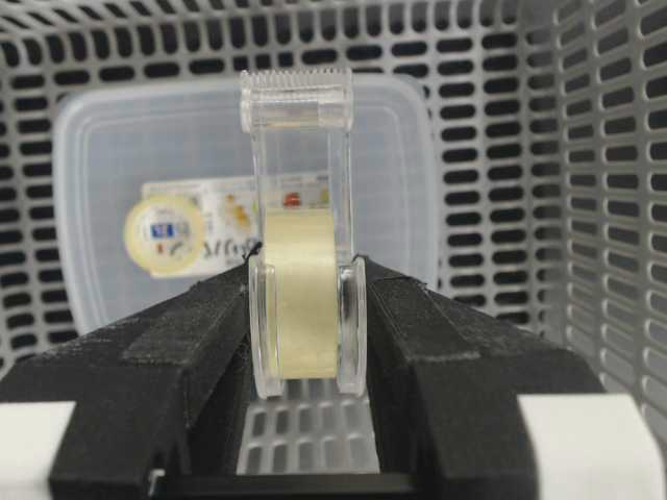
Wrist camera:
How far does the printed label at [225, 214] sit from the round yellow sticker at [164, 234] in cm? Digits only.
3.6

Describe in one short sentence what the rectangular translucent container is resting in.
It is resting in a grey plastic basket with slotted holes.

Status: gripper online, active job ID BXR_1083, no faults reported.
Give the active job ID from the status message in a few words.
BXR_1083

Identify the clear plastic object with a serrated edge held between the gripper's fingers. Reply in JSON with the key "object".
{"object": "tape dispenser"}

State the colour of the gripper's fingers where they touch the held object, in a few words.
Black

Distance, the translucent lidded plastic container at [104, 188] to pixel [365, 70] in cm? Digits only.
18.5

